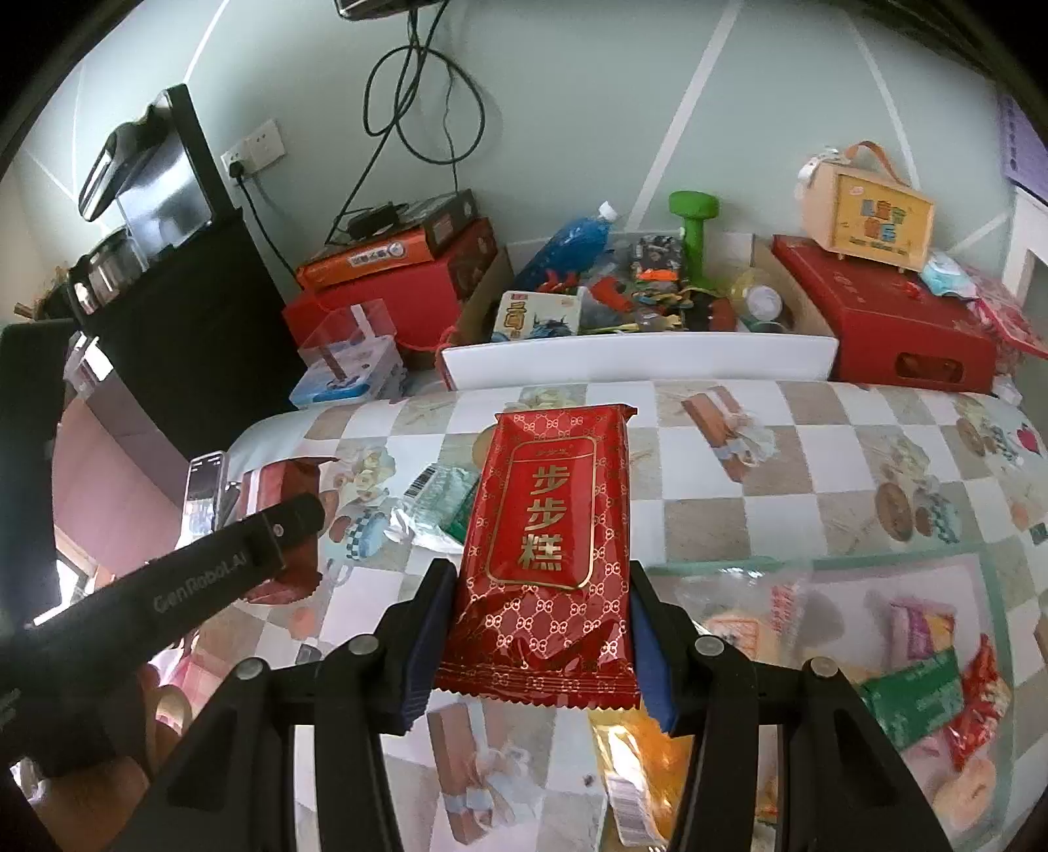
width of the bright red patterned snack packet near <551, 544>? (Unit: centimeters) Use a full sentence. Side to side, the width of the bright red patterned snack packet near <551, 544> is about 4.8cm.
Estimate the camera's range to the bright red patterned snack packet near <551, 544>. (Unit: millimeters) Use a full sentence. Measured from the camera, the bright red patterned snack packet near <551, 544> is 115mm away.
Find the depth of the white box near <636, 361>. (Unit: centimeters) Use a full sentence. The white box near <636, 361> appears at a camera distance of 36.4cm.
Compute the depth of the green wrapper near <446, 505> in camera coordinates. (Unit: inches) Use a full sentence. Looking through the camera, the green wrapper near <446, 505> is about 10.8in away.
